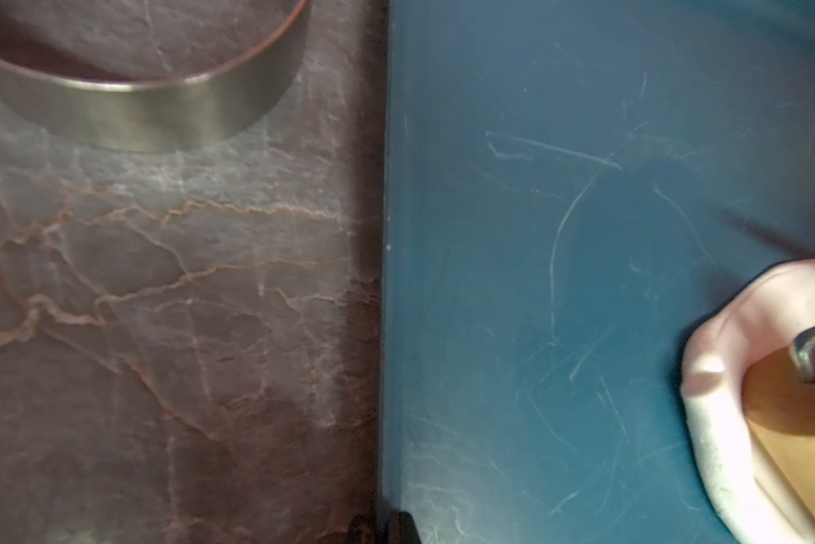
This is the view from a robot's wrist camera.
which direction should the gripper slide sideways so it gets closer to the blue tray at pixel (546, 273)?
Right.
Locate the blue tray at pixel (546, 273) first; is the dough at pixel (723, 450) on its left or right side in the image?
Right.
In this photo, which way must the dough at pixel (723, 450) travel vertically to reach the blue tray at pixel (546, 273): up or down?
Up.
